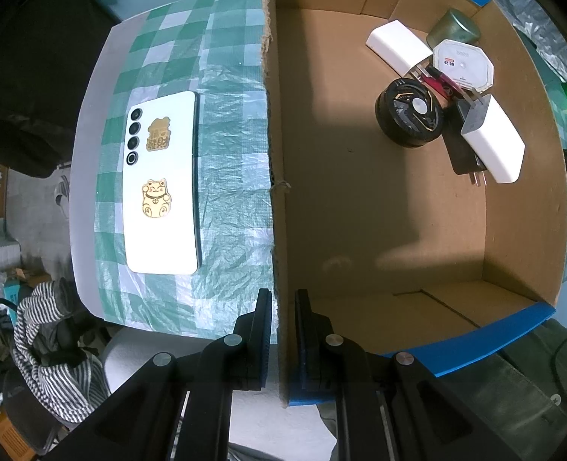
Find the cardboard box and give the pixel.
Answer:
(278, 215)

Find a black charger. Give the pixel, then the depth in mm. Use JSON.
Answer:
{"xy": [465, 159], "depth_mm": 150}

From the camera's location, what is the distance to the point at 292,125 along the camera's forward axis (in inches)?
6.71

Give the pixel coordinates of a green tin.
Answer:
[453, 29]

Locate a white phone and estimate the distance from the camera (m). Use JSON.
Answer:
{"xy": [162, 185], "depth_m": 0.171}

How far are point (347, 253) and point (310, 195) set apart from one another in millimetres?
54

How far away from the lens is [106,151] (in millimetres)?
172

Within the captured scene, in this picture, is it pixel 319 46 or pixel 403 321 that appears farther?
pixel 319 46

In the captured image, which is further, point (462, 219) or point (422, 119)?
point (462, 219)

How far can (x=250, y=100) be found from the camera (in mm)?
171

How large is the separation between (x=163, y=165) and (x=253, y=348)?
162mm

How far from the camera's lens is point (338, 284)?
0.590 feet

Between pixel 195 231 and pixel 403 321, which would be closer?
pixel 403 321

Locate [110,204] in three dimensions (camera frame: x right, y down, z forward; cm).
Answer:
(-16.6, -2.6, 17.7)

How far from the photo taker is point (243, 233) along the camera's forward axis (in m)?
0.18

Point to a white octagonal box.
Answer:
(463, 65)

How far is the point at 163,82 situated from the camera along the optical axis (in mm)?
168

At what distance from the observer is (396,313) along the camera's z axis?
0.14m

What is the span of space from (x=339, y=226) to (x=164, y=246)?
144 mm

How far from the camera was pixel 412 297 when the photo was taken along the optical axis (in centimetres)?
16.7

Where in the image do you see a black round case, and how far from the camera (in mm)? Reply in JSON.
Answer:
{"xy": [409, 118], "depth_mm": 143}

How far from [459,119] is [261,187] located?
18.3 cm

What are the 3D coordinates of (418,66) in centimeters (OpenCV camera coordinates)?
(12.4, -15.0, 14.4)
